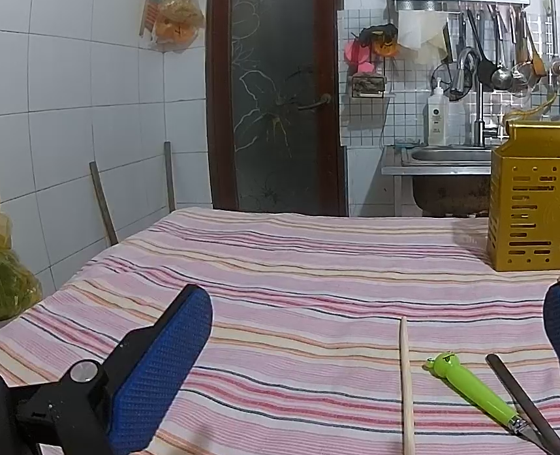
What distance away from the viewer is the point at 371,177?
1717mm

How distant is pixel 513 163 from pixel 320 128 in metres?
1.429

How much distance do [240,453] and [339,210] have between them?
5.413 ft

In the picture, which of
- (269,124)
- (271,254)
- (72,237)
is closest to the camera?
(271,254)

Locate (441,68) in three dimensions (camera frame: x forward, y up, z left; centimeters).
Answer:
(145.0, 64.5, -64.2)

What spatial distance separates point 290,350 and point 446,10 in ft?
5.178

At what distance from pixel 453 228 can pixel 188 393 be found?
433mm

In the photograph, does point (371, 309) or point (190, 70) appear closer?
point (371, 309)

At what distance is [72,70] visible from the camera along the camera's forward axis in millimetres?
1272

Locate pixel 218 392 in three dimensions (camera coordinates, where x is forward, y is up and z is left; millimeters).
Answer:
(262, -114, 47)

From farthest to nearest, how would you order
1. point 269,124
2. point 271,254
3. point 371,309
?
point 269,124 > point 271,254 > point 371,309

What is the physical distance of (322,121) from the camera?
5.670ft

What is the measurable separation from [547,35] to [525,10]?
154 mm

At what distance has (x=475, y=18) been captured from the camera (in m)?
1.339

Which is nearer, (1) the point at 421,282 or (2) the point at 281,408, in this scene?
(2) the point at 281,408

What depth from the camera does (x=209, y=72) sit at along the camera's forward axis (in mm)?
1807

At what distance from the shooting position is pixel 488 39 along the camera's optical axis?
52.92 inches

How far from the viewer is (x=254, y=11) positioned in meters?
1.678

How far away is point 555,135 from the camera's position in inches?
15.70

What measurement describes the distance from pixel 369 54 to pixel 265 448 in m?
1.610

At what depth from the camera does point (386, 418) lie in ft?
0.738

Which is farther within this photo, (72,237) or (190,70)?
(190,70)

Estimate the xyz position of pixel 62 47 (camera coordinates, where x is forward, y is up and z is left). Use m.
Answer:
(1.199, 0.589, 0.823)
